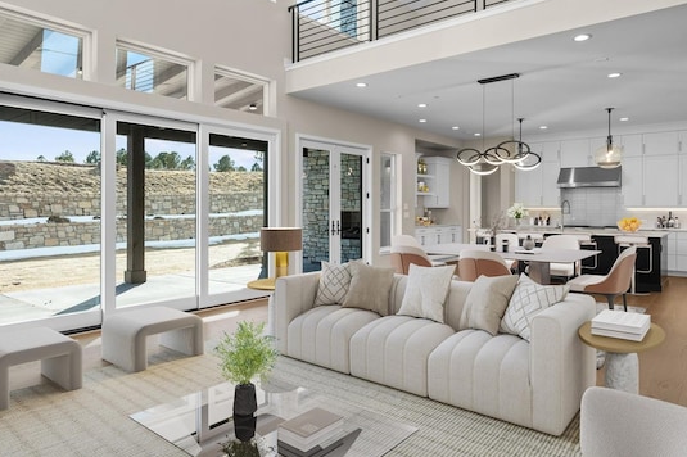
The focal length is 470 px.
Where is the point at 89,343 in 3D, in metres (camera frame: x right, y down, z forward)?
(-2.34, 1.05, 4.49)

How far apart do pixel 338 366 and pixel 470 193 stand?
8.00 m

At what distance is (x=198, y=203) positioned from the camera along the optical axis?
227 inches

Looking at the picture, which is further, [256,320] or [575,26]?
[256,320]

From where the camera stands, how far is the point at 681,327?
15.3ft

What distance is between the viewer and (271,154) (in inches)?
255

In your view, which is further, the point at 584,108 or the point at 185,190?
the point at 584,108

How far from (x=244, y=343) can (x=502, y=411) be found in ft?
5.14

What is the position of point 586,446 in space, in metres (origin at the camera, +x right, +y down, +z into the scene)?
(0.82, 0.73, 1.56)

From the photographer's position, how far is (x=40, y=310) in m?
4.69

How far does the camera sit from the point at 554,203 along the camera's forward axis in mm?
9508

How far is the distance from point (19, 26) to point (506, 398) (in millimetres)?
5121

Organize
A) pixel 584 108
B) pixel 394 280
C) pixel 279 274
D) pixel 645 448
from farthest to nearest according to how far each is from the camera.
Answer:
pixel 584 108 → pixel 279 274 → pixel 394 280 → pixel 645 448

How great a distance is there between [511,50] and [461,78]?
1.08 m

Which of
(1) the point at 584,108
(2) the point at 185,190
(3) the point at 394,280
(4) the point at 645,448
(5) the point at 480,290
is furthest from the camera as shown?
(1) the point at 584,108

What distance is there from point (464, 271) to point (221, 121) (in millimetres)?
3406

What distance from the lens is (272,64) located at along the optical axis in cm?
641

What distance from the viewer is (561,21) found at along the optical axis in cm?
404

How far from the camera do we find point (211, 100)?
18.8 feet

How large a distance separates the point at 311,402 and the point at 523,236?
630cm

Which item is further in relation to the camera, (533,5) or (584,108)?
(584,108)

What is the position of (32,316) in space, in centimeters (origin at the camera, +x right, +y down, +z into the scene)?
(-294, 83, 464)

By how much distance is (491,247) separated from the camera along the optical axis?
5.68m
